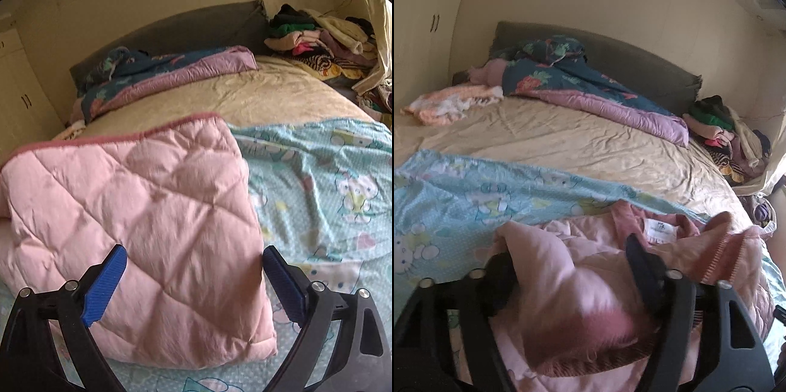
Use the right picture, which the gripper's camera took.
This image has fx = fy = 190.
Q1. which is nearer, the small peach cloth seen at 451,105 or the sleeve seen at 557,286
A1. The sleeve sits closer.

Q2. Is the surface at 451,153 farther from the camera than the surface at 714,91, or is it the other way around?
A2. The surface at 714,91 is further away.

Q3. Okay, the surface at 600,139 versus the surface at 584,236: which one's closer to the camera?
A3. The surface at 584,236.

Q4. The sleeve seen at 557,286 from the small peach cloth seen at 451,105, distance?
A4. Best guess: 83cm.

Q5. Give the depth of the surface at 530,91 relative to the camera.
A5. The camera is 86cm from the surface at 530,91.

